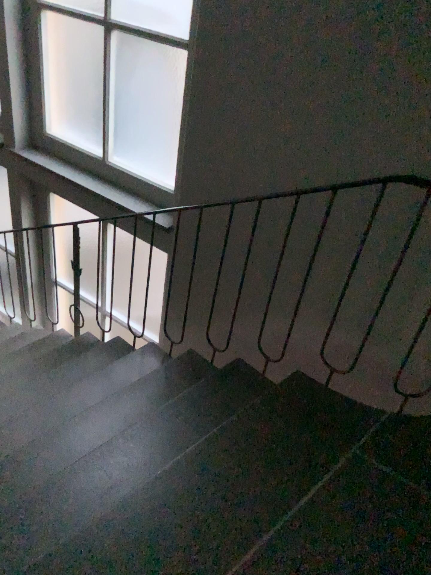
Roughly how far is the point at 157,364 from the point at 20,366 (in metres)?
1.00

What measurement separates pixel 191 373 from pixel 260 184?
3.23 feet

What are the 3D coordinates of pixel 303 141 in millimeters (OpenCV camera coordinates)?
(392, -619, 2115)

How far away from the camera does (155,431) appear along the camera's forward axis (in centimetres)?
187

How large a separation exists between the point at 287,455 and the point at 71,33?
9.30ft

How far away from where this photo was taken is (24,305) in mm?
3998

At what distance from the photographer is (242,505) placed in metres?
1.46

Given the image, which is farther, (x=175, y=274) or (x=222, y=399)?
(x=175, y=274)

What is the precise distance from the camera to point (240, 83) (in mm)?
2191

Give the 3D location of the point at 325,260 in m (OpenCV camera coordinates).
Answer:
(0.51, -0.10, 2.21)

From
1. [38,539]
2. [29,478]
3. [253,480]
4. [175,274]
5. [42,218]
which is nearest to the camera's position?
[38,539]

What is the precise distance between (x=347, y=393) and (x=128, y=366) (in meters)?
1.16

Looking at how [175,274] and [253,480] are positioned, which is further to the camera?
[175,274]

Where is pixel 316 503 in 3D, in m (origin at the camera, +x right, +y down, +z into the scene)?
(0.32, 0.70, 1.50)

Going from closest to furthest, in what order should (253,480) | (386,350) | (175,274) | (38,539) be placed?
(38,539), (253,480), (386,350), (175,274)

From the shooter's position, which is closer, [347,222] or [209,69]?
[347,222]

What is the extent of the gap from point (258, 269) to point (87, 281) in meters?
2.15

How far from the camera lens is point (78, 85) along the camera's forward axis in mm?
3186

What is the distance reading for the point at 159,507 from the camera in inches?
55.8

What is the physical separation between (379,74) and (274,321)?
1240mm

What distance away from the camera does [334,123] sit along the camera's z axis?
6.56ft

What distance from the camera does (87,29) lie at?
2.96 m

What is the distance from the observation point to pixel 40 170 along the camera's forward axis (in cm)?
356
